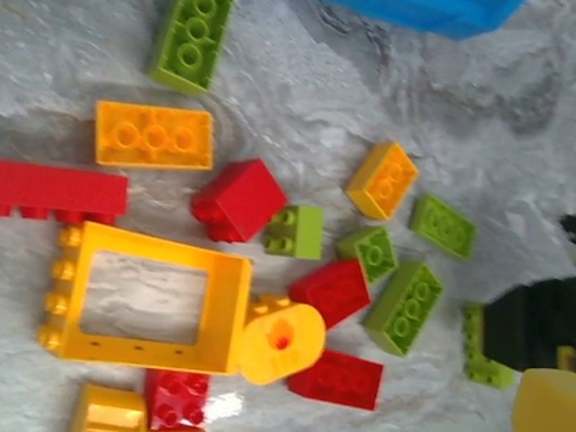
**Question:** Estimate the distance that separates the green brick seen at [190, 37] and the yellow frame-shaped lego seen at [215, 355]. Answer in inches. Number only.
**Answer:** 6.9

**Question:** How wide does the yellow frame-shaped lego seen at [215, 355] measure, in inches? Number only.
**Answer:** 2.6

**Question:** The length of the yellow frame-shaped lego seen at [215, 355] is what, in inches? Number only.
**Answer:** 4.0

